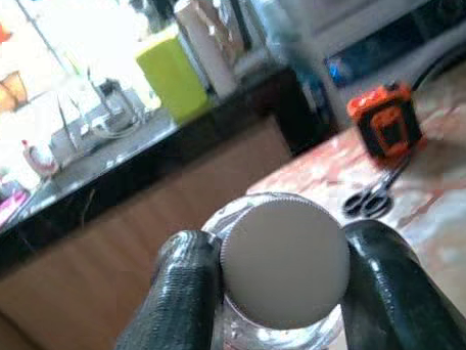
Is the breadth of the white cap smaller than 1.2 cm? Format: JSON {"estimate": false}
